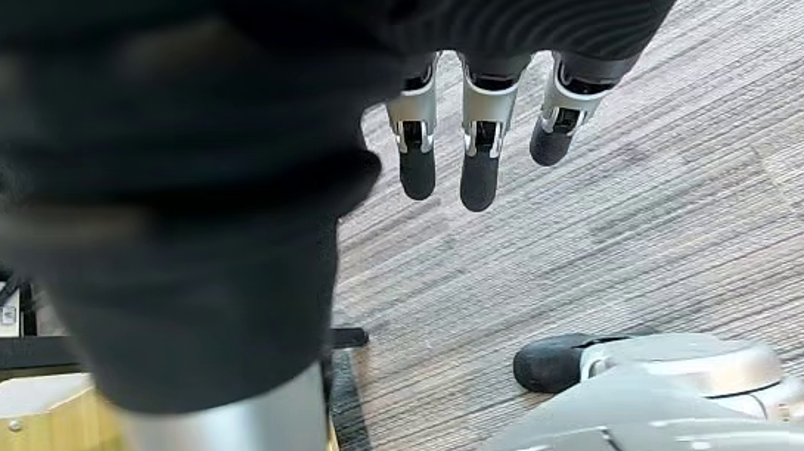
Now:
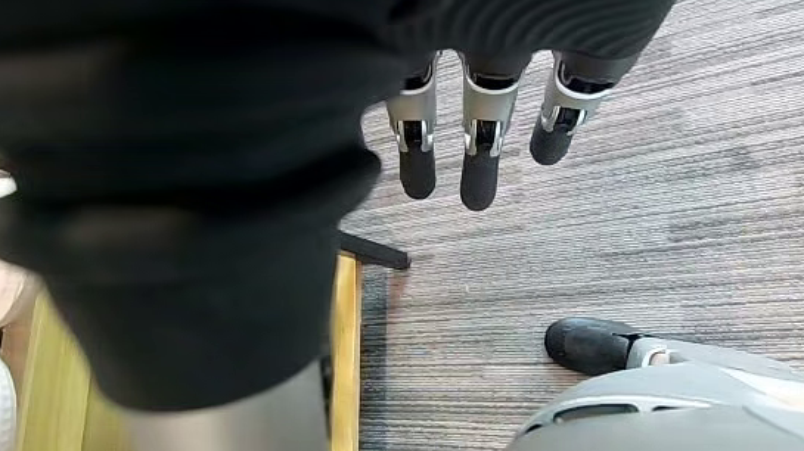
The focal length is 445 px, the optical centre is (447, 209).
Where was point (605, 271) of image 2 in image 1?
[548, 289]
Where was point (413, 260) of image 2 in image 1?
[370, 332]
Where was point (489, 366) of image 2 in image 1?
[470, 415]
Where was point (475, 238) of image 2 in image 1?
[423, 292]
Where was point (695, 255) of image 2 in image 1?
[621, 250]
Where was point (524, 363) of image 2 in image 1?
[502, 401]
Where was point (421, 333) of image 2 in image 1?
[397, 403]
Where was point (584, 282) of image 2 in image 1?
[534, 304]
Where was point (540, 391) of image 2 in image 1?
hidden
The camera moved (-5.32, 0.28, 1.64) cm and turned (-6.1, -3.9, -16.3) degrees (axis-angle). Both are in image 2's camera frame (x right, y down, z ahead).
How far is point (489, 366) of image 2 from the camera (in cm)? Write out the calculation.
Match in image 1: (470, 415)
Lens distortion: small
Without the rotation = (470, 415) rotated by (6.1, 3.9, 16.3) degrees = (449, 363)
Disparity in x = 449 − 489 = -40 px
Pixels from centre = 449 − 447 = 2 px
Depth = (focal length × move right − pixels from centre × move ahead) / disparity = (445 × (-5.32) − 2 × 1.64) / (-40) = (-2367.4 − 3.28) / (-40) = -2370.68 / (-40) = 59.3 cm
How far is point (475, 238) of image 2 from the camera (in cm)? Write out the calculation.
Match in image 1: (423, 292)
Lens distortion: small
Without the rotation = (423, 292) rotated by (6.1, 3.9, 16.3) degrees = (438, 239)
Disparity in x = 438 − 475 = -37 px
Pixels from centre = 438 − 447 = -9 px
Depth = (focal length × move right − pixels from centre × move ahead) / disparity = (445 × (-5.32) − (-9) × 1.64) / (-37) = (-2367.4 − (-14.76)) / (-37) = -2352.64 / (-37) = 63.6 cm
